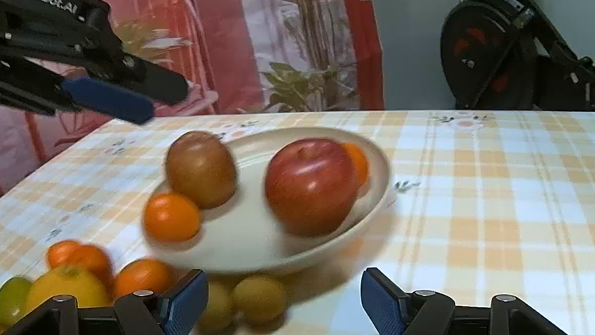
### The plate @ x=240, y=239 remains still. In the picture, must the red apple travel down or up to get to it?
down

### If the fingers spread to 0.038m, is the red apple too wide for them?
yes

